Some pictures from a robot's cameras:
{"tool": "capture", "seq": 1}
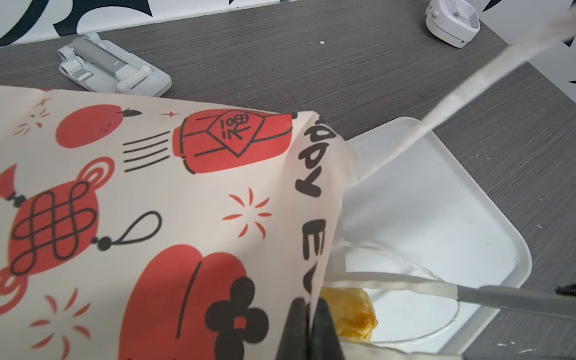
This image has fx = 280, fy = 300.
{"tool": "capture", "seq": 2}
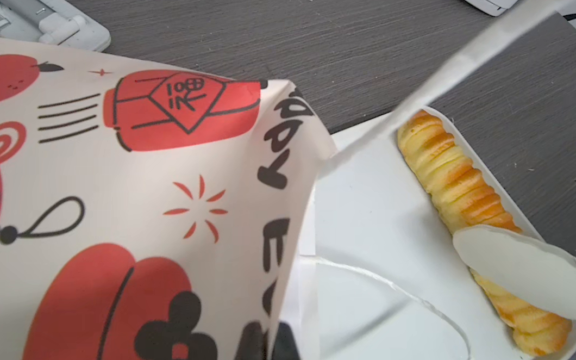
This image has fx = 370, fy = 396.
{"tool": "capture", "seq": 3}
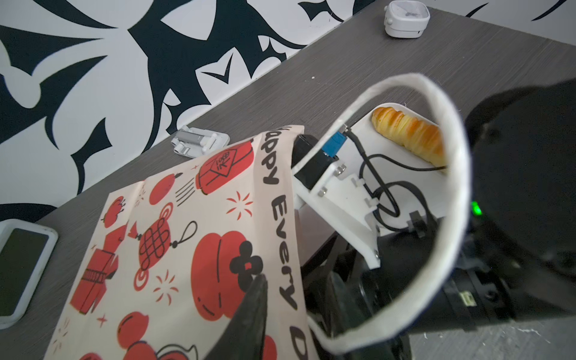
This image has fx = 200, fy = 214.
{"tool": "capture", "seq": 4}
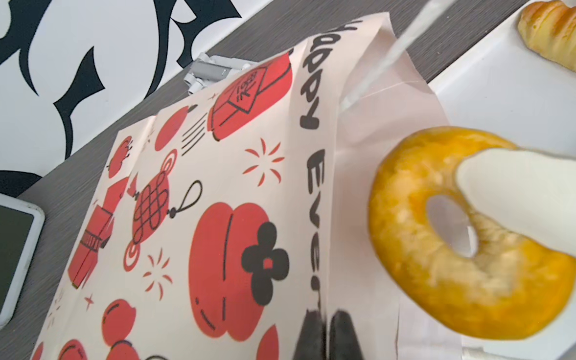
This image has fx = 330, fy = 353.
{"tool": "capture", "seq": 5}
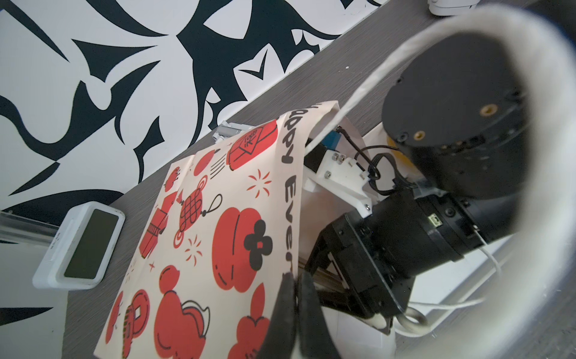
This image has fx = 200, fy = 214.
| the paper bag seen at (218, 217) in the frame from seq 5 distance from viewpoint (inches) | 6.2 |
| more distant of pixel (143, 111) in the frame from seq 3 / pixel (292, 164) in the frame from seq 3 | pixel (143, 111) in the frame from seq 3 |
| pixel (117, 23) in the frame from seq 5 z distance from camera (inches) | 13.2 |
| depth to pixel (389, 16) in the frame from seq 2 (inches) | 17.7 |
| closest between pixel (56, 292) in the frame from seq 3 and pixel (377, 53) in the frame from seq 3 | pixel (56, 292) in the frame from seq 3 |
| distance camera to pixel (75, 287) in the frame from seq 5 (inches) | 13.1 |
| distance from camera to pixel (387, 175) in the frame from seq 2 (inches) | 13.3 |
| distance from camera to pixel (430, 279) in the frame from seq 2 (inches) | 12.1 |
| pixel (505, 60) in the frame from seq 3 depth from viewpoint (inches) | 16.0 |
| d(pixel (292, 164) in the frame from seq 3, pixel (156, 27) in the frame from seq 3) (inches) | 16.3 |
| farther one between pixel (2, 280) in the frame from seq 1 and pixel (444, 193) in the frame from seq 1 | pixel (444, 193) in the frame from seq 1 |
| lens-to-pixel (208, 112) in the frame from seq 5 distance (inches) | 19.5 |
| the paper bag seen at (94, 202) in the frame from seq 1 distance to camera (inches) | 6.1 |
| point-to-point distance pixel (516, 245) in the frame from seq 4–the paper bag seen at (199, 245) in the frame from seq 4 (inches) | 4.7 |
